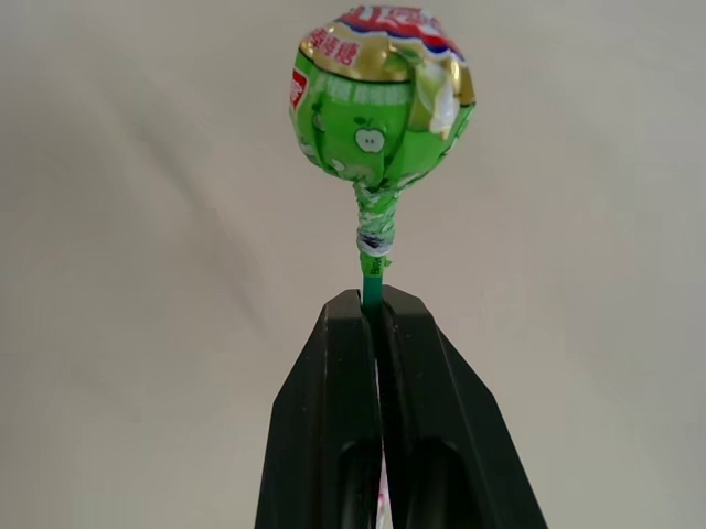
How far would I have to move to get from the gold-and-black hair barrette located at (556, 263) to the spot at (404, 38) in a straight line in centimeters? There isn't a gold-and-black hair barrette in this view.
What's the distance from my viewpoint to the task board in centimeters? I can't spot any task board.
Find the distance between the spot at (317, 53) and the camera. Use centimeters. It's about 7.3 centimetres away.
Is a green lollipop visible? yes
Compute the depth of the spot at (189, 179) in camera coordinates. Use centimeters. The spot at (189, 179) sits about 19.0 centimetres away.
